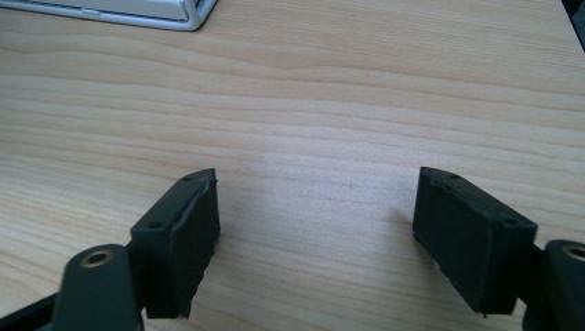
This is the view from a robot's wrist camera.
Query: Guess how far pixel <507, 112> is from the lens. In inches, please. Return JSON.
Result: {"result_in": 5.3}
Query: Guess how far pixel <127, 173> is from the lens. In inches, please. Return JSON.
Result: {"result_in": 4.6}
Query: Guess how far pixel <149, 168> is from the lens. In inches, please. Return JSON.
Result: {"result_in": 4.7}
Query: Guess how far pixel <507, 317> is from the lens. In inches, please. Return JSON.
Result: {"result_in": 3.1}
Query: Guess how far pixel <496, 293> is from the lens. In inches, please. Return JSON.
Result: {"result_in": 2.5}
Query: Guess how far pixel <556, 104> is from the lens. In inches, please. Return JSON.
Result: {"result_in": 5.4}
